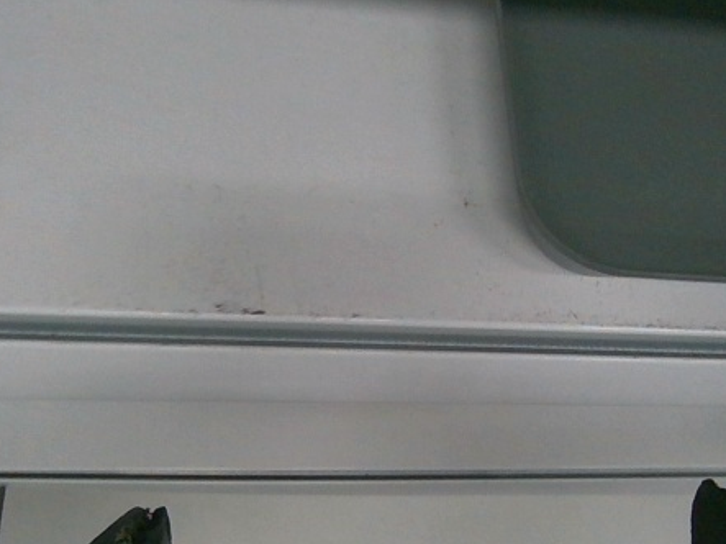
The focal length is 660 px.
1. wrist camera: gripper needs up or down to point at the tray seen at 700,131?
up
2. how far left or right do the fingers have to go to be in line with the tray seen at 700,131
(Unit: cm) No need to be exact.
12 cm right
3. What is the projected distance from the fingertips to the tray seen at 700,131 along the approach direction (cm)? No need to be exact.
18 cm
